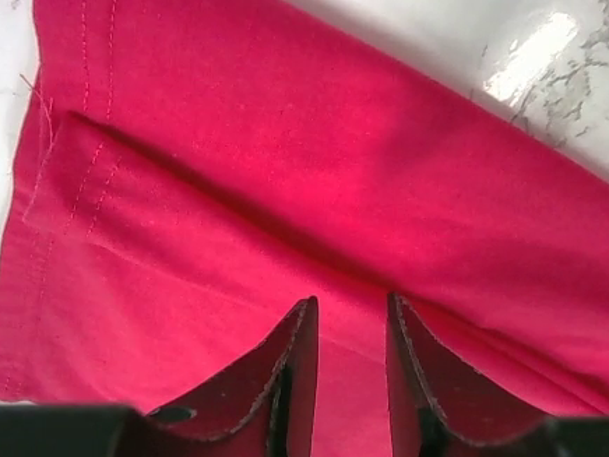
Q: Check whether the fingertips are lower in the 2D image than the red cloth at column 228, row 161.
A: Yes.
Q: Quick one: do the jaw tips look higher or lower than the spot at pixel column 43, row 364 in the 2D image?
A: Higher.
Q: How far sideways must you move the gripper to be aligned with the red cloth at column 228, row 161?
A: 3.9 cm left.
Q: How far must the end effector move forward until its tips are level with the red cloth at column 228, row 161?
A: Approx. 5.0 cm.
